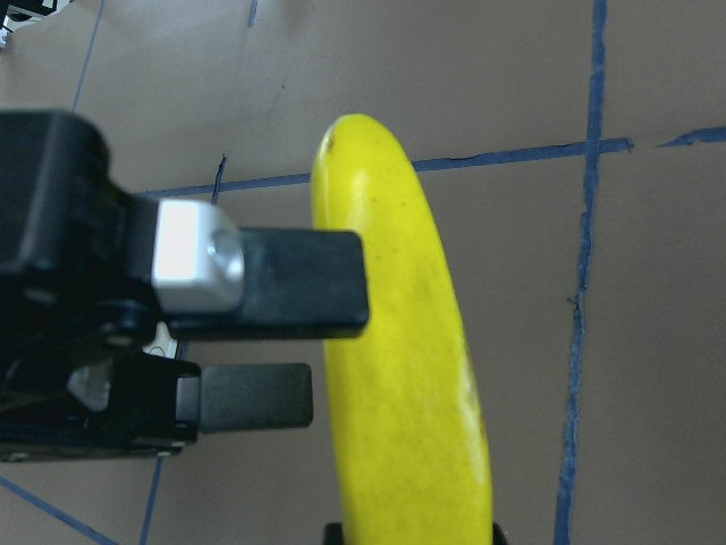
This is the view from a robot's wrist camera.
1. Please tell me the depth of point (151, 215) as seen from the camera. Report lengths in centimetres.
9.4 centimetres
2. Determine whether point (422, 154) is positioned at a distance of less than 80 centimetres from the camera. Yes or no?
yes
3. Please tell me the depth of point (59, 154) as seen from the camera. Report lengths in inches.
3.3 inches
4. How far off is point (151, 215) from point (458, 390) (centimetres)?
7.7 centimetres
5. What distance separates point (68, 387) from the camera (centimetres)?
11.7 centimetres
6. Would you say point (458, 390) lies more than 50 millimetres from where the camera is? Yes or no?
yes
